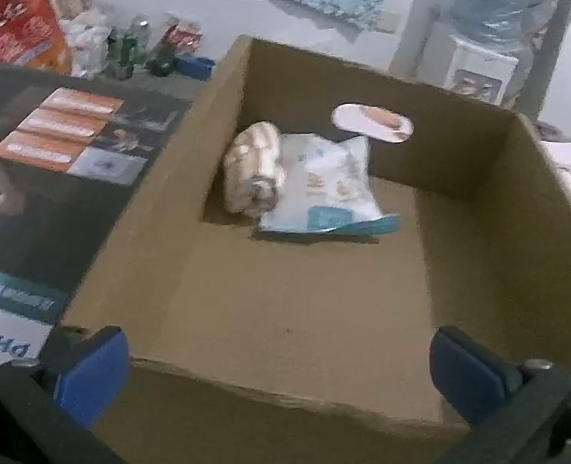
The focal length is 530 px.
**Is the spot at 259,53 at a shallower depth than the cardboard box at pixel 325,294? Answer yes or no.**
no

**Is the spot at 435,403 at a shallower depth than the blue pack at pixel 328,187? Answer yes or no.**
yes

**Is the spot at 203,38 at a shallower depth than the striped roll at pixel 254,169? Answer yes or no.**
no

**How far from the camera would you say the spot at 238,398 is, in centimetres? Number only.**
19.6

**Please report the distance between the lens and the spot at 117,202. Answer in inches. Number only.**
19.9

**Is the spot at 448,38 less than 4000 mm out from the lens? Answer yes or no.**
yes

